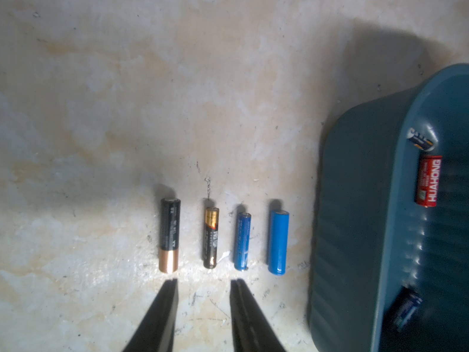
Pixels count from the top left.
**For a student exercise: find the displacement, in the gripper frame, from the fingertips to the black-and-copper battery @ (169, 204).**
27 millimetres left / 12 millimetres up / 49 millimetres forward

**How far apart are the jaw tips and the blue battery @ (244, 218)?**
66 millimetres

